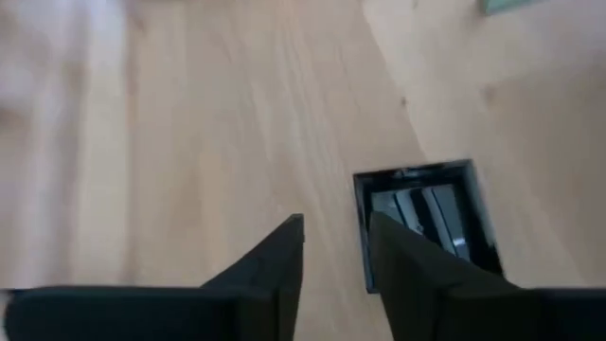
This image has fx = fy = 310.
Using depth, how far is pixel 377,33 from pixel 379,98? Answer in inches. About 2.1 inches.
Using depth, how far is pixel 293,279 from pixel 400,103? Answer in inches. About 5.9 inches.
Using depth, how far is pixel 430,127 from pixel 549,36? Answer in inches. About 3.8 inches.
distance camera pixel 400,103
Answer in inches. About 7.6 inches.
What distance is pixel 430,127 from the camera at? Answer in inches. About 7.2 inches.
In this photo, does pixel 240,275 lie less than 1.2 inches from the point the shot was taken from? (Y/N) N.
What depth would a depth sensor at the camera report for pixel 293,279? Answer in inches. About 3.0 inches.
